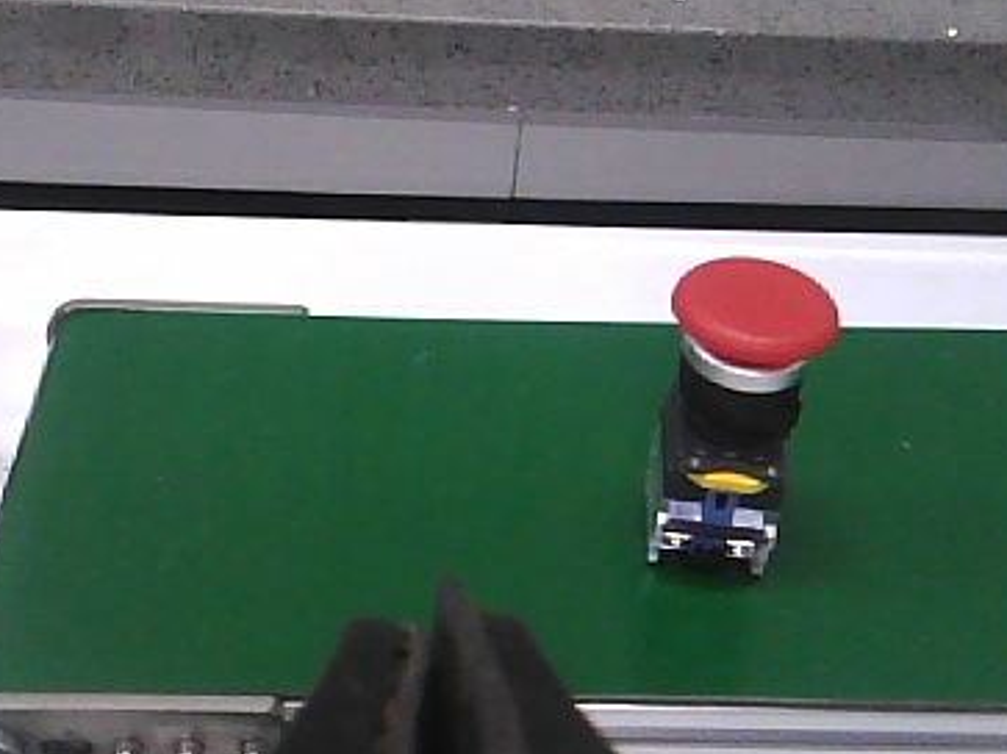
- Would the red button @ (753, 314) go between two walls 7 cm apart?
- Yep
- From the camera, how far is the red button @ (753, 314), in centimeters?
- 32.8 cm
